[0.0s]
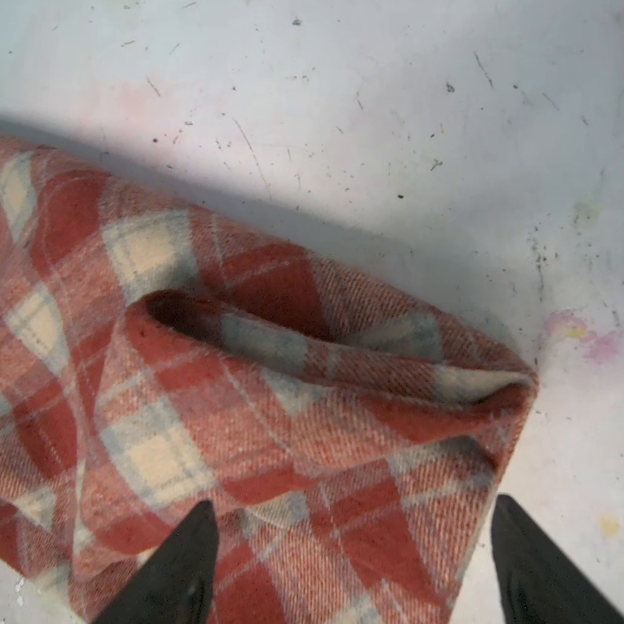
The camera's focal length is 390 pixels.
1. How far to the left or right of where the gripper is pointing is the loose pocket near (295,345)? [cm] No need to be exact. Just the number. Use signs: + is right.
-2
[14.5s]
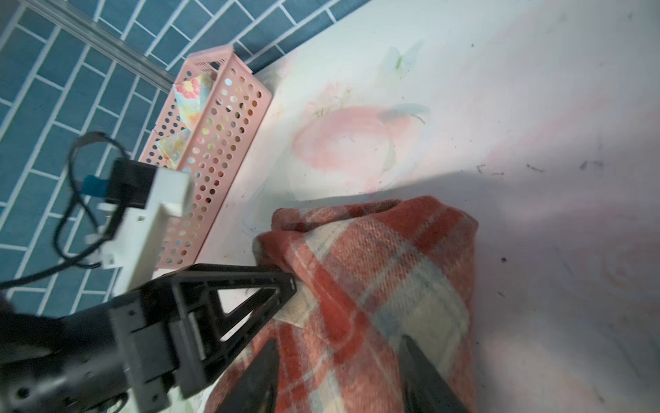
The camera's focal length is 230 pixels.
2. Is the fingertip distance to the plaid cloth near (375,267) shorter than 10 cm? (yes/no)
Yes.
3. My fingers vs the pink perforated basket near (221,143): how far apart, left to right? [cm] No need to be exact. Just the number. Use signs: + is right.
-17
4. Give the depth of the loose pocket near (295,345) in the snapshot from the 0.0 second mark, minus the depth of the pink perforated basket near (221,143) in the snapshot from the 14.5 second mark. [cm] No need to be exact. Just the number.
-21
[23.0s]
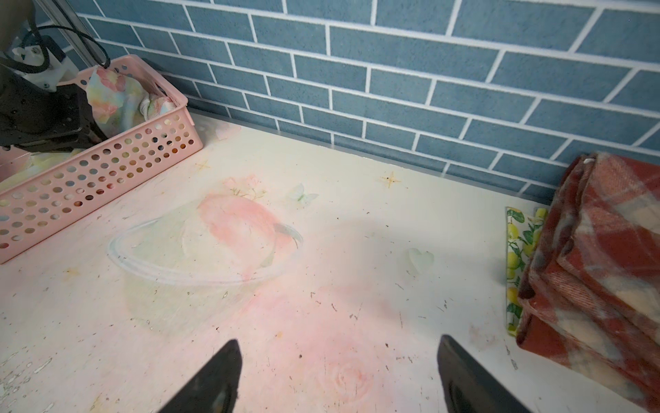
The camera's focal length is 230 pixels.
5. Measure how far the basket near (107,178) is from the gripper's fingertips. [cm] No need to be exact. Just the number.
44
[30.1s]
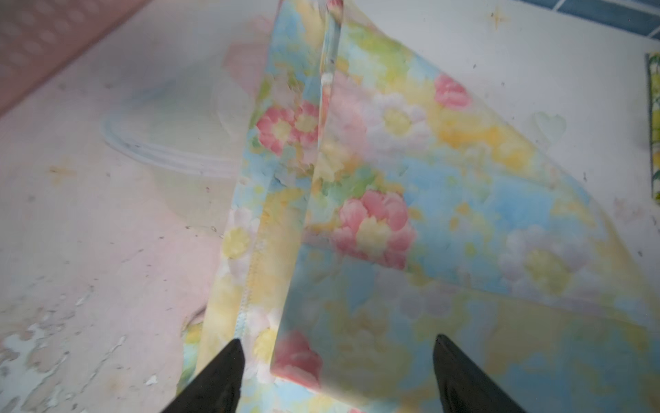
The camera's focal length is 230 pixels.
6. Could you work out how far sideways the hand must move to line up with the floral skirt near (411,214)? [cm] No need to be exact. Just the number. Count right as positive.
+6
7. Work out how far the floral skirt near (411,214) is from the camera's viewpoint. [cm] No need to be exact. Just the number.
17
